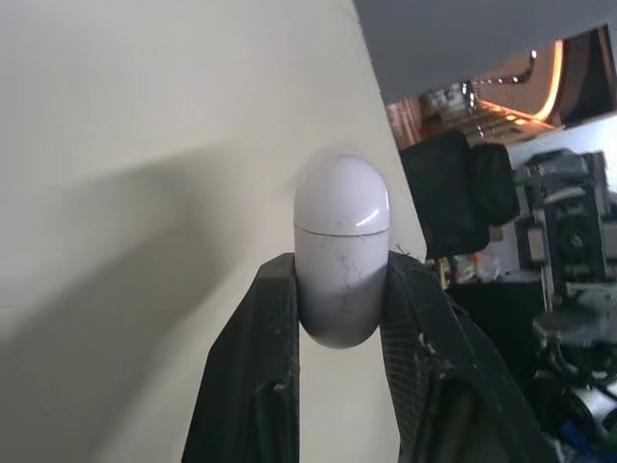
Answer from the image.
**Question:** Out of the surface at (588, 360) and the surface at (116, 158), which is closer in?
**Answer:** surface at (116, 158)

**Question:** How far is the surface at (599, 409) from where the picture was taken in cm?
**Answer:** 26.4

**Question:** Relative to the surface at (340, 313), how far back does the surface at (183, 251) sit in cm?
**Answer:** 3.8

